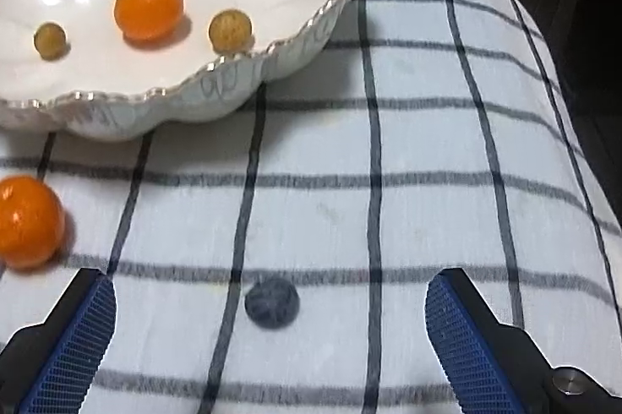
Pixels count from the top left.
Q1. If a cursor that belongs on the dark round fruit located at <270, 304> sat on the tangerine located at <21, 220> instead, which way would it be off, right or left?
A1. left

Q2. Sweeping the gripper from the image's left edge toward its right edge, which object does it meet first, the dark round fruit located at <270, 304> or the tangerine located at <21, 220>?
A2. the tangerine

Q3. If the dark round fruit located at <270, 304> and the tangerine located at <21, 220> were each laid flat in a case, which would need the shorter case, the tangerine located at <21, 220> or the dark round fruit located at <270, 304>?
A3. the dark round fruit

